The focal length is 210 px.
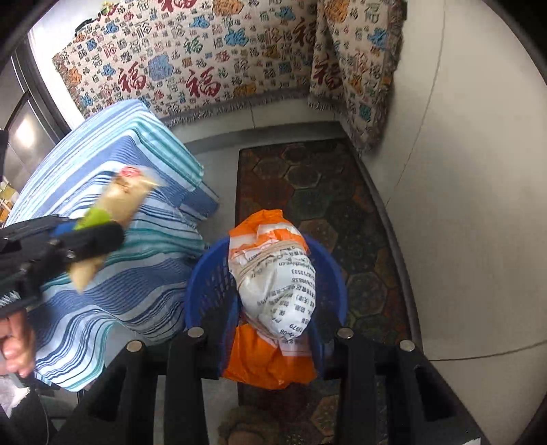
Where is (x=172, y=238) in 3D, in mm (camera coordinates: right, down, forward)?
(-174, 3, 349)

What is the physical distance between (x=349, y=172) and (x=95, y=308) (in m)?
0.848

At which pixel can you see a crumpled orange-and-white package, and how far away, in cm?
(274, 277), 9.2 cm

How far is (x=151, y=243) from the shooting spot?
0.289 m

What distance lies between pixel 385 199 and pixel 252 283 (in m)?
0.546

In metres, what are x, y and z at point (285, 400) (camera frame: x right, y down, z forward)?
(0.038, 0.400, 0.397)

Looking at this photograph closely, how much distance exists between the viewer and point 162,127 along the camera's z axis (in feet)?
1.020

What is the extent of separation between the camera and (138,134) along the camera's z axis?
0.251 metres

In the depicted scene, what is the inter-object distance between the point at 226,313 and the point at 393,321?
0.567 meters

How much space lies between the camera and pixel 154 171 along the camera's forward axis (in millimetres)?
302

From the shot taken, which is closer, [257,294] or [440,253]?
[257,294]

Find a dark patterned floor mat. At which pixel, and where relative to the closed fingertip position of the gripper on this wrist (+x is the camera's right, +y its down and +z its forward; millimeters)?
(318, 192), offset (170, -191, 582)

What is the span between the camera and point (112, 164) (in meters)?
0.199

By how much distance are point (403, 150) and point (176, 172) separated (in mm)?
489

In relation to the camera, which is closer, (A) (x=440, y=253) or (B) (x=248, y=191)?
(A) (x=440, y=253)

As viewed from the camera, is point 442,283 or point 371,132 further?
point 371,132

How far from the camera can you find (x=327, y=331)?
0.078 meters

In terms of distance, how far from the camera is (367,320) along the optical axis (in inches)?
19.30

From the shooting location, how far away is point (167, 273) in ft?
1.066
